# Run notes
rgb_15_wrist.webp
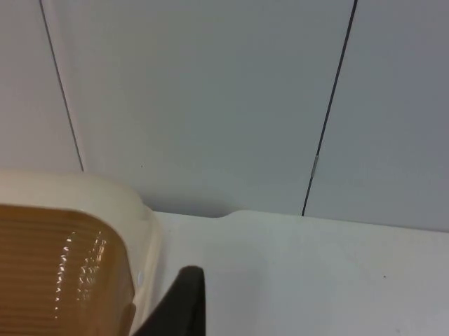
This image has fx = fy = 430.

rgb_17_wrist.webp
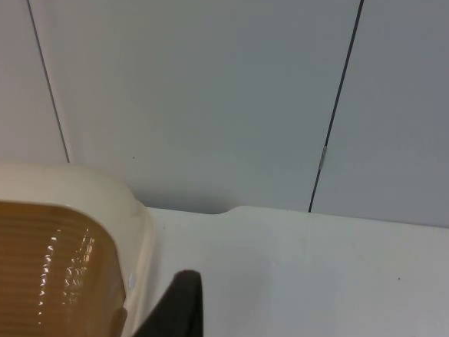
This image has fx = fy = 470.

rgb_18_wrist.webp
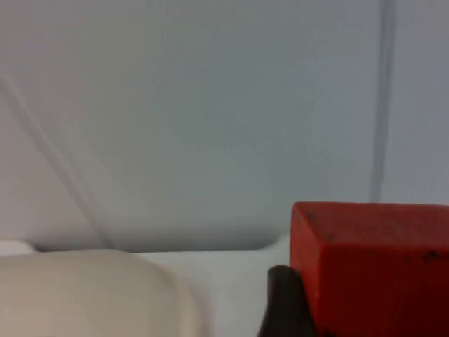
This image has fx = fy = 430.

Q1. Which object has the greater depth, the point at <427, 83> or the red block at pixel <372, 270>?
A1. the point at <427, 83>

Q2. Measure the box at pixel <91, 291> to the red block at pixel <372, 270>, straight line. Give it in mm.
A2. 261 mm

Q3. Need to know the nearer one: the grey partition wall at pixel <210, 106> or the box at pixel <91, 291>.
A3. the box

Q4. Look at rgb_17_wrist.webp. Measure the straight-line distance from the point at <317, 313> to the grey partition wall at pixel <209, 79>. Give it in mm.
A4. 345 mm

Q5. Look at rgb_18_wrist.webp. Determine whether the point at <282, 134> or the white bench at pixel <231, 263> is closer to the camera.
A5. the point at <282, 134>

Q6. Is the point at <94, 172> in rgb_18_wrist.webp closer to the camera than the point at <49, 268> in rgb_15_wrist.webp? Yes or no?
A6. no

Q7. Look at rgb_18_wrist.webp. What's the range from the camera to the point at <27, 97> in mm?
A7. 474 mm

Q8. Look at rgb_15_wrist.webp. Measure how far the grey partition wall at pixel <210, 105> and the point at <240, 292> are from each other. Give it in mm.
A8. 284 mm

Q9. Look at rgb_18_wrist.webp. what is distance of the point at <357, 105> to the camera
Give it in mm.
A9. 433 mm

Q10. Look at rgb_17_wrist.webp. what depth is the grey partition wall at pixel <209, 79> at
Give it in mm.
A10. 614 mm

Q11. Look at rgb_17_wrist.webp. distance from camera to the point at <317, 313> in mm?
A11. 630 mm

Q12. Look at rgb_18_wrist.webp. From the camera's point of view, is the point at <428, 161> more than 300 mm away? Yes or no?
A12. yes

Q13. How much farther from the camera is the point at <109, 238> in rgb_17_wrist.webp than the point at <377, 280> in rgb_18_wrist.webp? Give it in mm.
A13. 351 mm

